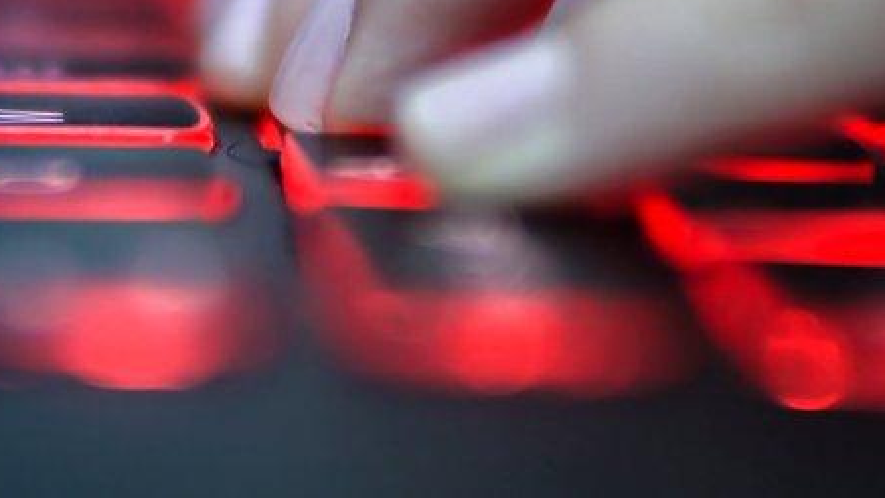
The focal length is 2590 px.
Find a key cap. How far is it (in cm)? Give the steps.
Location: (492, 303)
Endpoints: (303, 275), (690, 334)
Size in the image = √((690 - 303)² + (334 - 275)²) = 391 px
True size ≈ 1.7 cm
Distance from the camera = focal length · true size / size in the image = 2590 · 1.7 / 391 = 11.3 cm
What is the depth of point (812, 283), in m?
0.116
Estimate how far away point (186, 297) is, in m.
0.111
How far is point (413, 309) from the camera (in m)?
0.111
